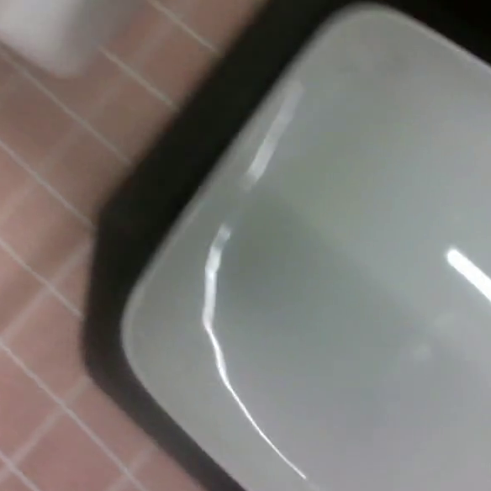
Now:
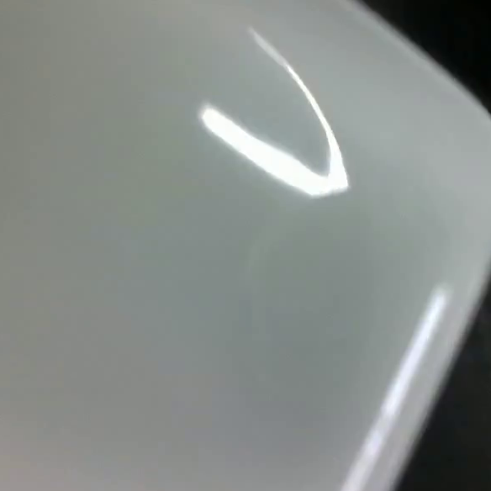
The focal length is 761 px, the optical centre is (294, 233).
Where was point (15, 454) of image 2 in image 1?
[310, 413]
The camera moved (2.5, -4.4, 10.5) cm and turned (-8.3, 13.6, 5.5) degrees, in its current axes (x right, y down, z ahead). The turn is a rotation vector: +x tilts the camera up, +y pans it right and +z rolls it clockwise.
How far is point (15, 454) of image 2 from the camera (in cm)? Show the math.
Match in image 1: (310, 413)
Lens distortion: small
With the camera's turn undone = (310, 413) rotated by (8.3, -13.6, -5.5) degrees = (141, 308)
Parallax in y = 308 - 454 = -146 px
Pixels from centre = 308 - 233 = 75 px
Depth = (focal length * move down - pixels from centre * move ahead) / parallax = (761 * (-4.4) - 75 * 10.5) / (-146) = (-3348.4 - 787.5) / (-146) = -4135.9 / (-146) = 28.3 cm
